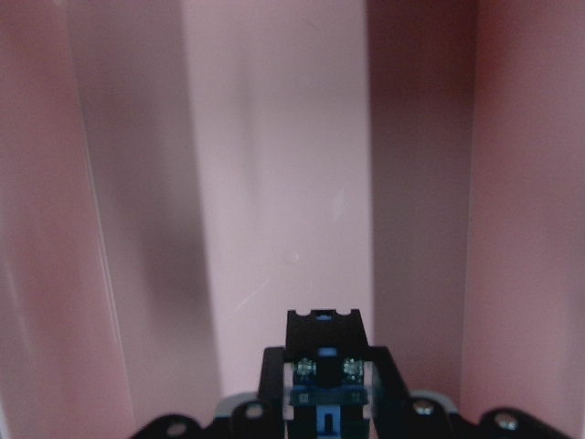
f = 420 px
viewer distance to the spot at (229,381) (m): 0.269
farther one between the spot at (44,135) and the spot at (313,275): spot at (313,275)
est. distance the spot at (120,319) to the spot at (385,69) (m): 0.210
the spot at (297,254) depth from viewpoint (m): 0.252
